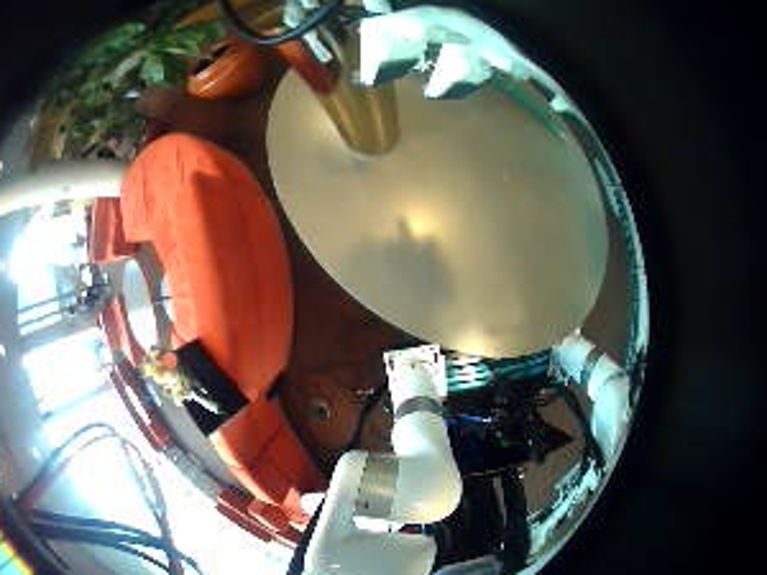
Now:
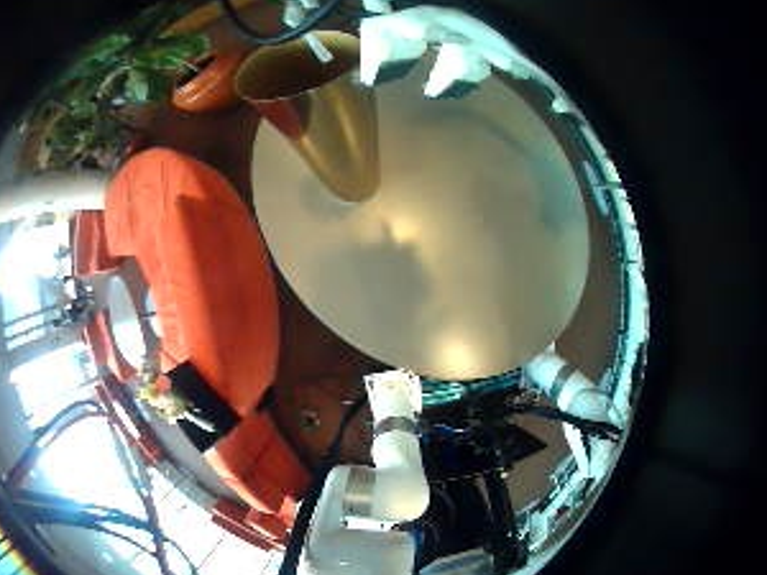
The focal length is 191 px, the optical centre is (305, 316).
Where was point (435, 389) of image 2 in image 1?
[460, 374]
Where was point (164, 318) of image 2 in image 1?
[177, 299]
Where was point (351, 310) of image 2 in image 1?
[372, 274]
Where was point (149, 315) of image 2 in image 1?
[163, 299]
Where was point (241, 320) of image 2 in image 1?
[254, 300]
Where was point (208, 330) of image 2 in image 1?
[219, 307]
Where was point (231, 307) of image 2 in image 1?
[244, 286]
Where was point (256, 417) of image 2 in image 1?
[266, 404]
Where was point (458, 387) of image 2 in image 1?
[484, 371]
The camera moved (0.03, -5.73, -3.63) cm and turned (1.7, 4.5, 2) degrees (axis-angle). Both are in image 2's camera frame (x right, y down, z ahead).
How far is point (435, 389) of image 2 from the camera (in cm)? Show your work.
Same point in image 1: (460, 374)
Lens distortion: too large to triangulate
Depth by eye ≈ 42.1 cm
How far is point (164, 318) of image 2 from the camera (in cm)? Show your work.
Same point in image 1: (177, 299)
Lens distortion: too large to triangulate
Depth by eye ≈ 112.6 cm
